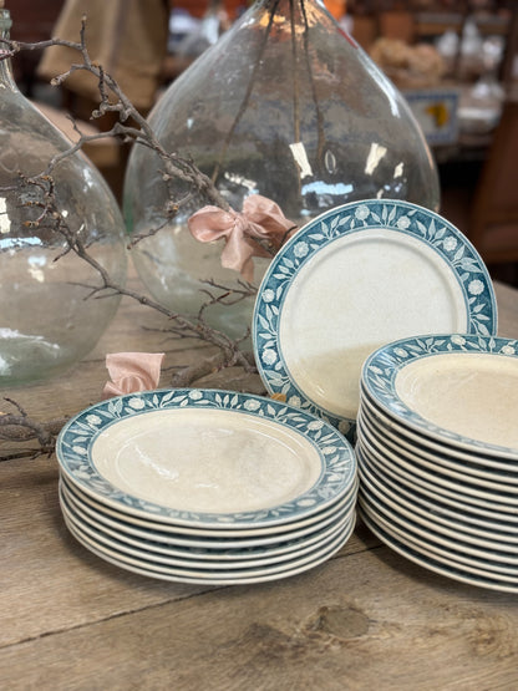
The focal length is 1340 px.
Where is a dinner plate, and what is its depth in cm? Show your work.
Location: (206, 532)
Edge pixels: (69, 494), (353, 504)
Span in the image = √((353 - 69)² + (504 - 494)²) = 284 px
Physical span ≈ 21.6 cm
Distance from the camera = focal length × physical span / span in the image = 1340 × 21.6 / 284 = 101.9 cm
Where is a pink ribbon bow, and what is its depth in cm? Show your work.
Location: (243, 232)
Edge pixels: (191, 232), (295, 229)
Span in the image = √((295 - 191)² + (232 - 229)²) = 104 px
Physical span ≈ 10.4 cm
Distance from the camera = focal length × physical span / span in the image = 1340 × 10.4 / 104 = 134.0 cm
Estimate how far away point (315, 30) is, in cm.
148.8
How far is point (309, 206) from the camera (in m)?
1.47
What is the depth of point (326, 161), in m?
1.46
